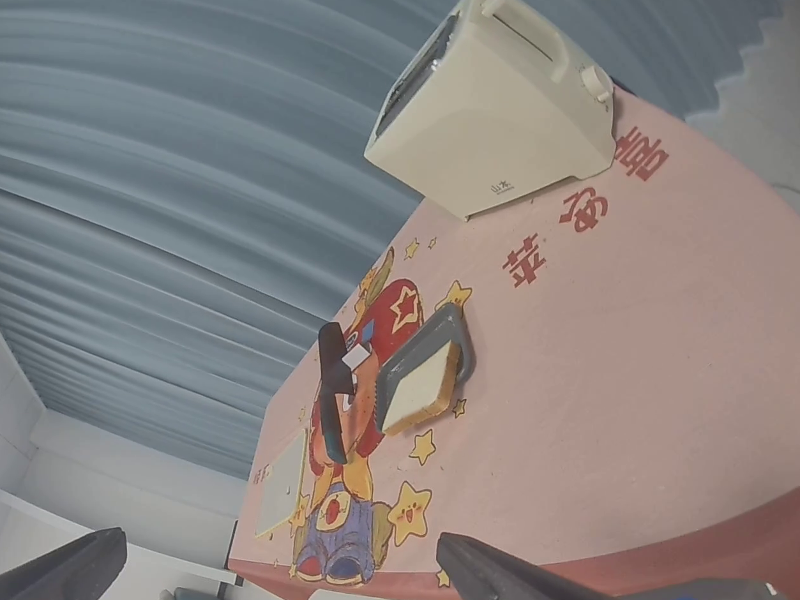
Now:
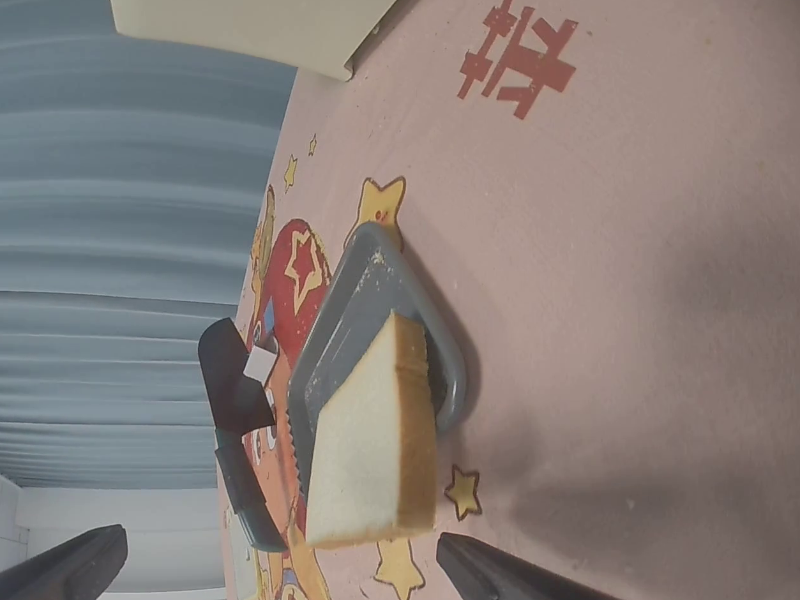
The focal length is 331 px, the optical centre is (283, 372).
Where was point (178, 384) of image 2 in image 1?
[231, 364]
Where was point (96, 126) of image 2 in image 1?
[259, 139]
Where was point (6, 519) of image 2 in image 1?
[21, 431]
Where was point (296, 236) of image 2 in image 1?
[405, 290]
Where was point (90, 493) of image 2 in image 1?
[105, 435]
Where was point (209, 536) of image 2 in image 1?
[197, 513]
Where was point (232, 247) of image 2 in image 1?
[331, 271]
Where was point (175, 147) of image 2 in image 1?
[314, 177]
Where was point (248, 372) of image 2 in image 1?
[345, 359]
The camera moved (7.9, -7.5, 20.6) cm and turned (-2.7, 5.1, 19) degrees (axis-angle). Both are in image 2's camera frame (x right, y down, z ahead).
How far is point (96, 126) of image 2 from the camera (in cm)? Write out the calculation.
In image 1: (259, 139)
Lens distortion: too large to triangulate
Depth ≈ 64.0 cm
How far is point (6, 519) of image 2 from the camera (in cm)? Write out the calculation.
In image 1: (21, 431)
Lens distortion: too large to triangulate
Depth ≈ 276.0 cm
